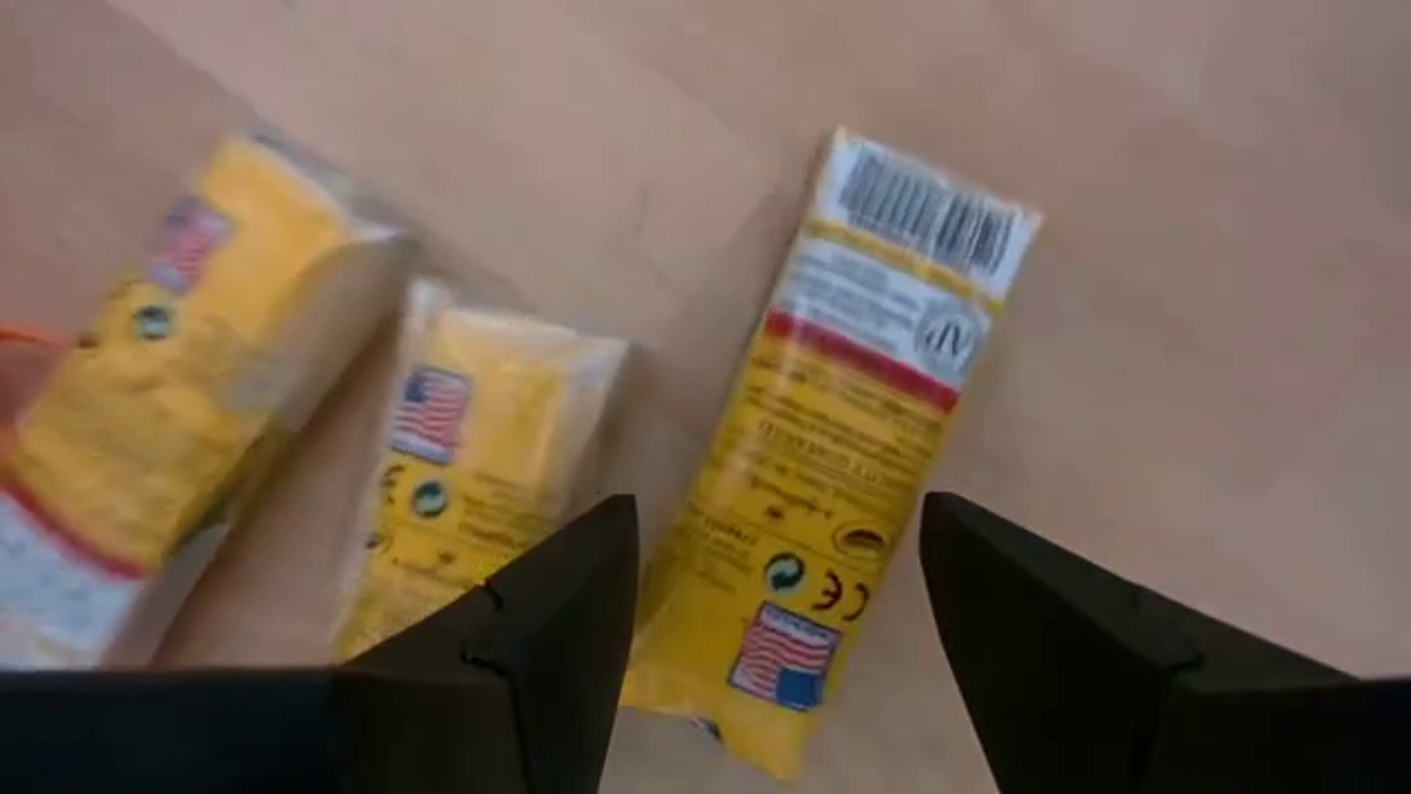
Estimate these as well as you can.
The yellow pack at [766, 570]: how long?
The actual length of the yellow pack at [766, 570] is close to 86 millimetres.
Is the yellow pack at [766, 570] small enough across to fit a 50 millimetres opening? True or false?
True.
